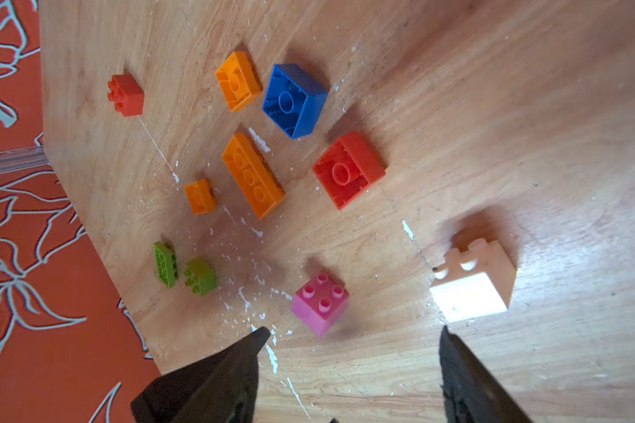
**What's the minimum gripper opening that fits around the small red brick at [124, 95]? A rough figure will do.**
Around 4 centimetres, I'd say.

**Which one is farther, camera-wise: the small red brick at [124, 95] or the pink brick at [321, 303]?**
The small red brick is more distant.

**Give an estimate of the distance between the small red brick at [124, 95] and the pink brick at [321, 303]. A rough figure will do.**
It comes to 31 centimetres.

